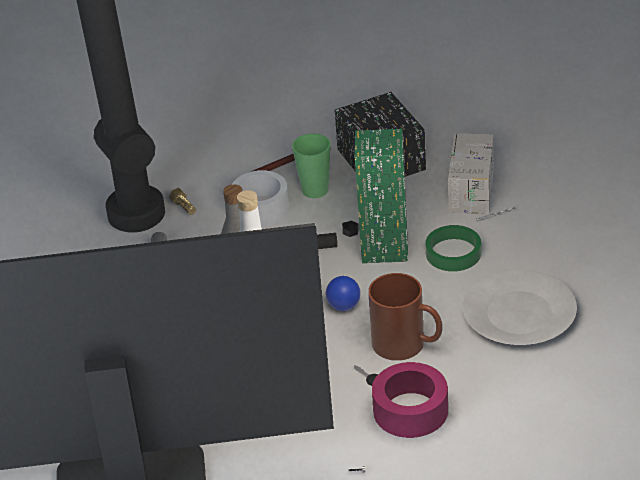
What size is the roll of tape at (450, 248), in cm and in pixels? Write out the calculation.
True size ≈ 8.9 cm
Opposite edges: (426, 248), (480, 248)
Size in the image = 480 - 426 = 54 px
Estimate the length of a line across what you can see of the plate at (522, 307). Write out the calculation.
True size ≈ 17.9 cm
Opposite edges: (463, 307), (576, 307)
Size in the image = 576 - 463 = 113 px
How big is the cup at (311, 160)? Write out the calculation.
True size ≈ 11.2 cm
Opposite edges: (311, 133), (311, 197)
Size in the image = 197 - 133 = 64 px
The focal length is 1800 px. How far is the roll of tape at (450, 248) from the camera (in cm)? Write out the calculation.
Distance from the camera = focal length · true size / size in the image = 1800 · 8.9 / 54 = 296.7 cm
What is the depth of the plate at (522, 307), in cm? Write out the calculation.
Distance from the camera = focal length · true size / size in the image = 1800 · 17.9 / 113 = 285.1 cm
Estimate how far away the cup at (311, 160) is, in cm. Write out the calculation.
Distance from the camera = focal length · true size / size in the image = 1800 · 11.2 / 64 = 315.0 cm
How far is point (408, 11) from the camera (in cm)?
361.0
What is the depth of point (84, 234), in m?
3.12
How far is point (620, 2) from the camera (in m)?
3.58
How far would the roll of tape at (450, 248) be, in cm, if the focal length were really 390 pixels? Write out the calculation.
Distance from the camera = focal length · true size / size in the image = 390 · 8.9 / 54 = 64.3 cm
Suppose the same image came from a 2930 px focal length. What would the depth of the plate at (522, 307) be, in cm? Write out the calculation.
Distance from the camera = focal length · true size / size in the image = 2930 · 17.9 / 113 = 464.1 cm
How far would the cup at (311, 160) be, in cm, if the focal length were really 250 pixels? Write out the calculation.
Distance from the camera = focal length · true size / size in the image = 250 · 11.2 / 64 = 43.8 cm
